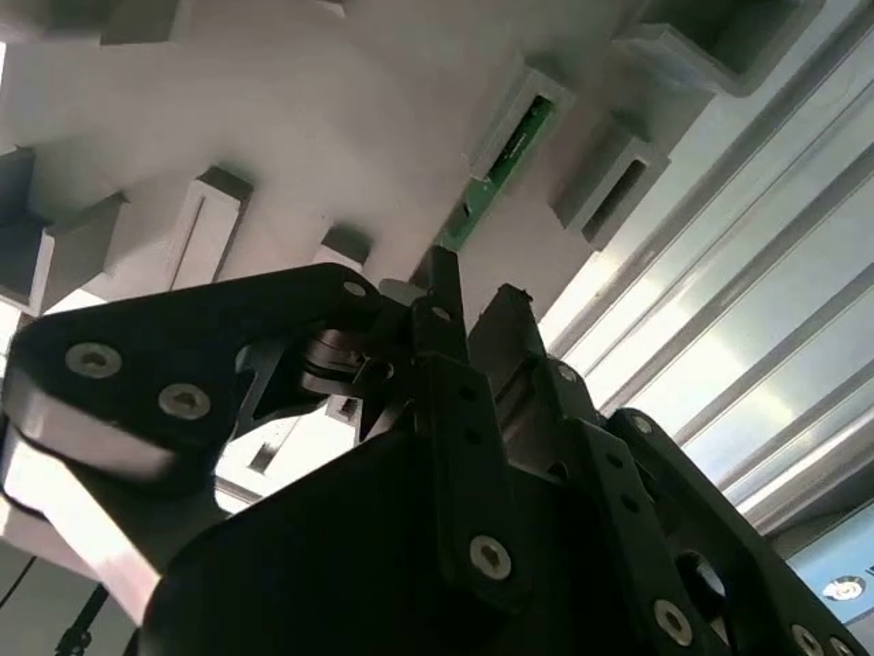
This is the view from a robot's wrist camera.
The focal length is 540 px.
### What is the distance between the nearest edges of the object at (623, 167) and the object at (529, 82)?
0.021 meters

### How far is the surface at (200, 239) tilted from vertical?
84 deg

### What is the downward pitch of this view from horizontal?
60 deg

